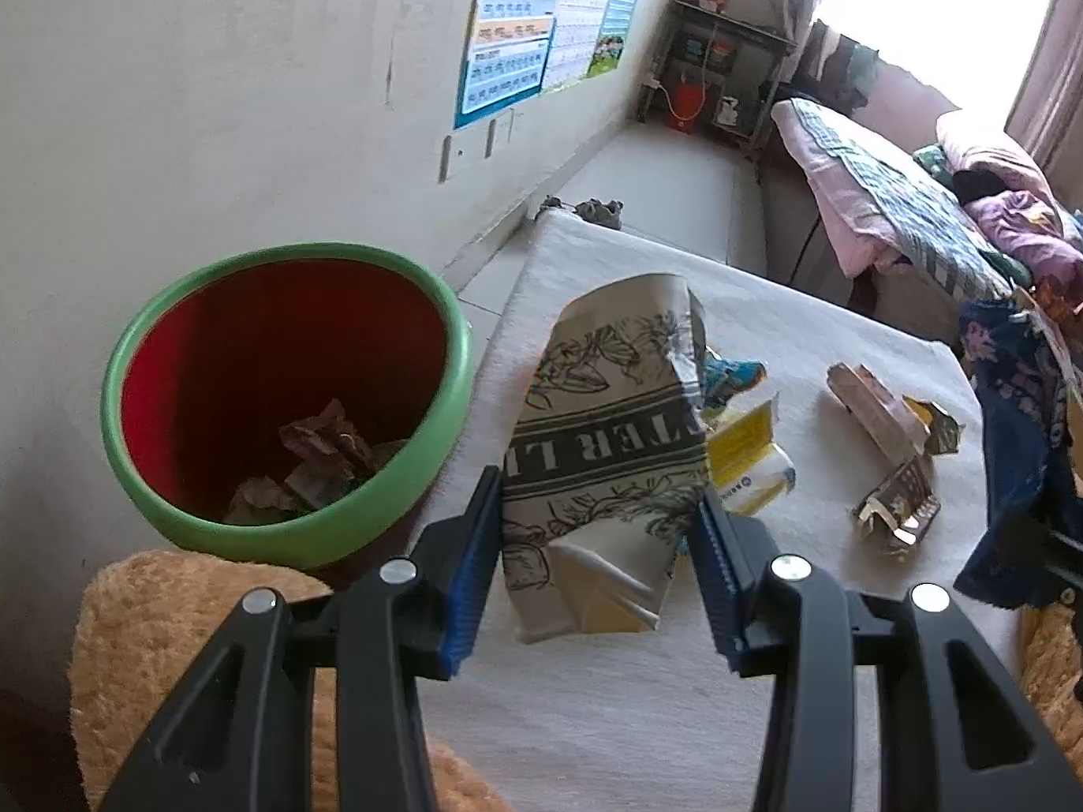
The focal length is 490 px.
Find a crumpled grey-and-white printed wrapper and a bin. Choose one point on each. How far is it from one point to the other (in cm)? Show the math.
Crumpled grey-and-white printed wrapper: at (608, 449), depth ≈ 11.1 cm
Bin: at (285, 404), depth ≈ 36.7 cm
Offset in the image plane ≈ 28.0 cm
Depth offset = 36.7 - 11.1 = 25.6 cm
Distance = √(offset in the image plane² + depth offset²) = √(28.0² + 25.6²) = 37.9 cm
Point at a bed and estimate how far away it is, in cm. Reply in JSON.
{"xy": [876, 191], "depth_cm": 83.8}
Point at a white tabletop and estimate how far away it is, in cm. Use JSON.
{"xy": [616, 713], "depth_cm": 17.9}
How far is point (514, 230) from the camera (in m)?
1.27
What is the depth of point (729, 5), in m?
2.19
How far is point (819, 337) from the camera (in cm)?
44.4
